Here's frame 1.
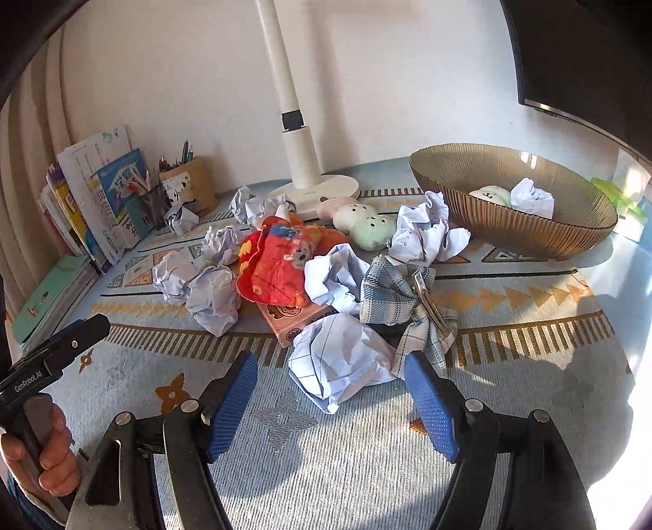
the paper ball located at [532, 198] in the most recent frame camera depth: 211 mm
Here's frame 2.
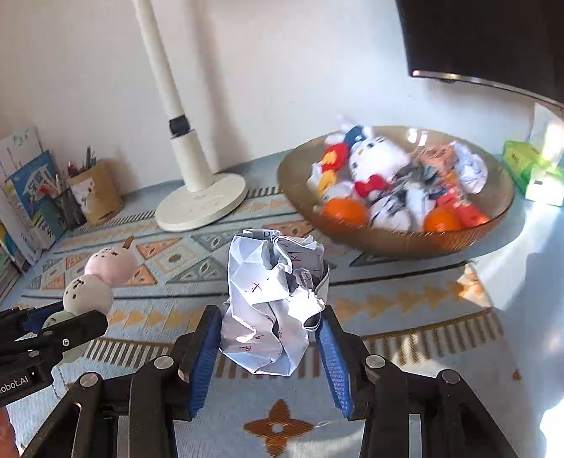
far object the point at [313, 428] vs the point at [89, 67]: The point at [89, 67]
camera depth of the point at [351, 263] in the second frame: 249 mm
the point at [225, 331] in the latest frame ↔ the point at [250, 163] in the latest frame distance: 407 mm
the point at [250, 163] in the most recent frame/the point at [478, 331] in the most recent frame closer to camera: The point at [478, 331] in the most recent frame
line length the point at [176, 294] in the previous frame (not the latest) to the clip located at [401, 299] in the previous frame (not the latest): 229 mm
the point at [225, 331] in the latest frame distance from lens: 109 mm
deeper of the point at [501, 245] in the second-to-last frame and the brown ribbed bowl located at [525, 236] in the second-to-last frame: The point at [501, 245] in the second-to-last frame
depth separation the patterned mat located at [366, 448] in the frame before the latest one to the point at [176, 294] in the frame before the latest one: 119 mm
